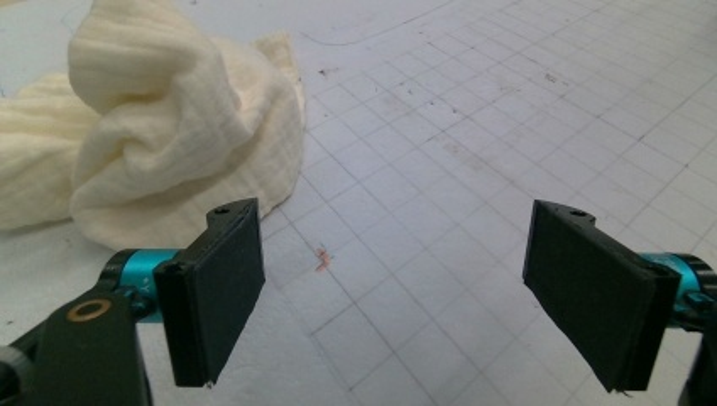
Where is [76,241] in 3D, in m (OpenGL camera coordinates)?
(-0.127, -0.017, -0.164)

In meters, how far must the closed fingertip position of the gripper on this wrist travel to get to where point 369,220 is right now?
0.06

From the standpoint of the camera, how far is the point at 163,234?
0.513 ft

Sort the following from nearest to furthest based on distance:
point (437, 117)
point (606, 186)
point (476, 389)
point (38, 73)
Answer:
1. point (476, 389)
2. point (606, 186)
3. point (437, 117)
4. point (38, 73)

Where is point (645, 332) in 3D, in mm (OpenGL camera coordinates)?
(50, -23, -64)

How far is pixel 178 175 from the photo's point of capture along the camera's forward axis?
0.14 metres

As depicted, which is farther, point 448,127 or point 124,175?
point 448,127

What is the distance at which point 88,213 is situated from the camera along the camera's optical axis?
0.15 meters

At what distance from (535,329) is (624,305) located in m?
0.08

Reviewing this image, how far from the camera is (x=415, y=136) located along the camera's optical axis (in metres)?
0.20

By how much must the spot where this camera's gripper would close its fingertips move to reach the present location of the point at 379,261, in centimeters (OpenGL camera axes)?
(-0.1, -1.7, -4.3)

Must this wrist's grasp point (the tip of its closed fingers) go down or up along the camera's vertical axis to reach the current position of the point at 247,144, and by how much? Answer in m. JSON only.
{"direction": "up", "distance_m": 0.033}

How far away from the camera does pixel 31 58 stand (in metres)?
0.26

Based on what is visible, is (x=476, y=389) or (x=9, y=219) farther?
(x=9, y=219)

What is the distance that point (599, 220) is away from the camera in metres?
0.17

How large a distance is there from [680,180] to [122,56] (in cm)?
25.4

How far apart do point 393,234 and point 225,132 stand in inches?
3.22

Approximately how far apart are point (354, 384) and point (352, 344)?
0.01 meters

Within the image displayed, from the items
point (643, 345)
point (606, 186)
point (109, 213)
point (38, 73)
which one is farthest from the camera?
point (38, 73)

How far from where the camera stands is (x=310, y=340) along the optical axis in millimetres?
136

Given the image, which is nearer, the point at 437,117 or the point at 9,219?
the point at 9,219

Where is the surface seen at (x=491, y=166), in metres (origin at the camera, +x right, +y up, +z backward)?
(0.068, 0.019, -0.189)

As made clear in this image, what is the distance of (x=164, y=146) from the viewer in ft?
0.44

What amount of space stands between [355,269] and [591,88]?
0.19 metres

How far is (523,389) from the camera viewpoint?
0.413ft

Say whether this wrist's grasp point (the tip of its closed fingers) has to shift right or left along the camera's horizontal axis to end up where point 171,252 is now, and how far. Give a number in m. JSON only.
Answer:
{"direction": "left", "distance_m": 0.050}

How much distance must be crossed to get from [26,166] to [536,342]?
0.21 metres
